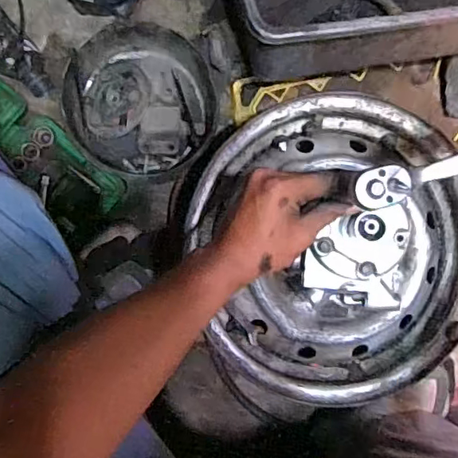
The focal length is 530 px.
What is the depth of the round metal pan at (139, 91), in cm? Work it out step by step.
Endpoints: (139, 21), (139, 178)
Actual size ≈ 20.8 cm
Size in pixels = 178 − 21 = 157 px
Depth = focal length × actual size / size in pixels = 530 × 20.8 / 157 = 70.2 cm
